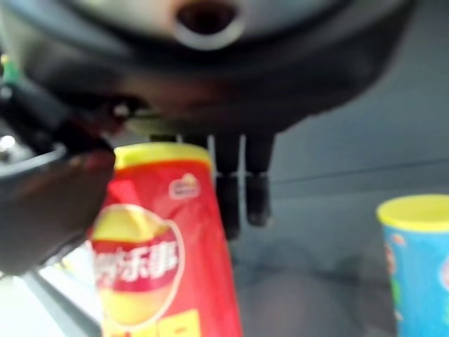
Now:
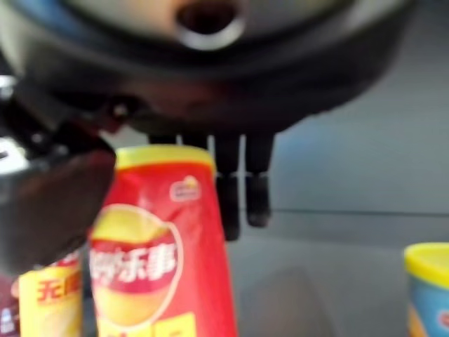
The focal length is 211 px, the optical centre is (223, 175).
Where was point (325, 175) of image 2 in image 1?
[351, 148]
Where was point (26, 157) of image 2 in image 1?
moved
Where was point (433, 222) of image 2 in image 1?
[430, 166]
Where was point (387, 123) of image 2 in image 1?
[390, 105]
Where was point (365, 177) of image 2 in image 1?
[380, 145]
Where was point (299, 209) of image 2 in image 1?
[337, 173]
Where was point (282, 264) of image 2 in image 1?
[332, 209]
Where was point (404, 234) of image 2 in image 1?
[411, 177]
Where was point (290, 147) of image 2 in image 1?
[322, 133]
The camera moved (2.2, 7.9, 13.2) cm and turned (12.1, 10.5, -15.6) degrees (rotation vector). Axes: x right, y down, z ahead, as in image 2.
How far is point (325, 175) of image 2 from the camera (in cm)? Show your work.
Match in image 1: (351, 148)
Lens distortion: small
With the camera's turn undone = (351, 148) rotated by (-12.1, -10.5, 15.6) degrees = (301, 221)
Shift in y = 221 - 175 = 46 px
Pixels from centre = 221 - 175 = 46 px
Depth = (focal length * move down - pixels from centre * move ahead) / shift = (211 * 7.9 - 46 * 13.2) / 46 = (1666.9 - 607.2) / 46 = 1059.7 / 46 = 23.0 cm
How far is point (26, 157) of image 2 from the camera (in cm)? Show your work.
Match in image 1: it moved, so can't triangulate
Depth by eye ≈ 5.5 cm
